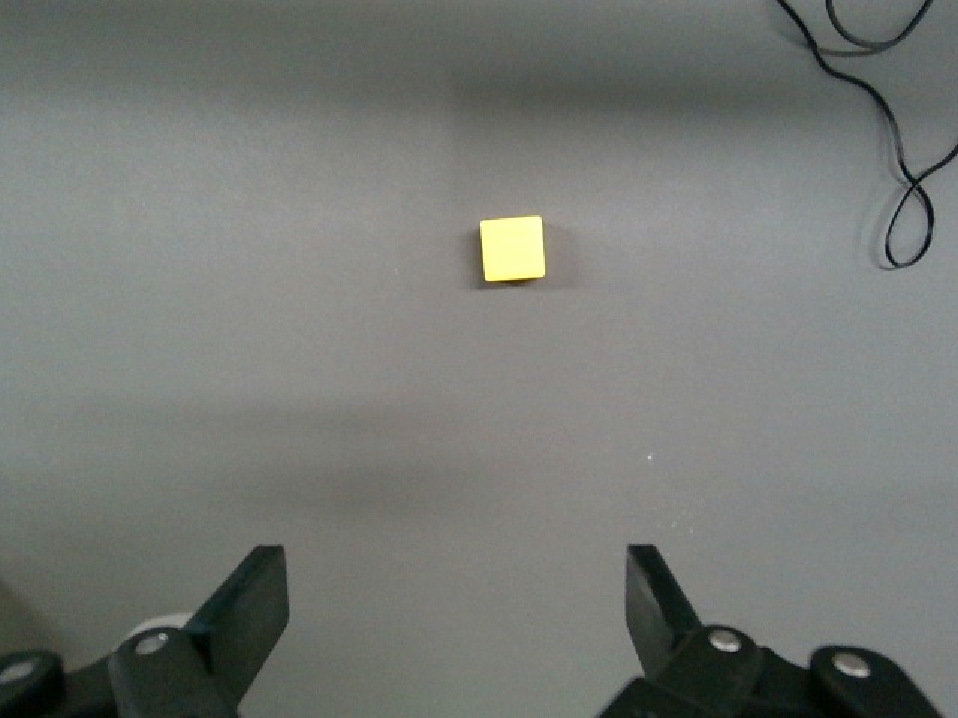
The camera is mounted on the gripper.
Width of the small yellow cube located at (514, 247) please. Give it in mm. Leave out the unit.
51

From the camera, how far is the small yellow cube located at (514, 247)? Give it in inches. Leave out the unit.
19

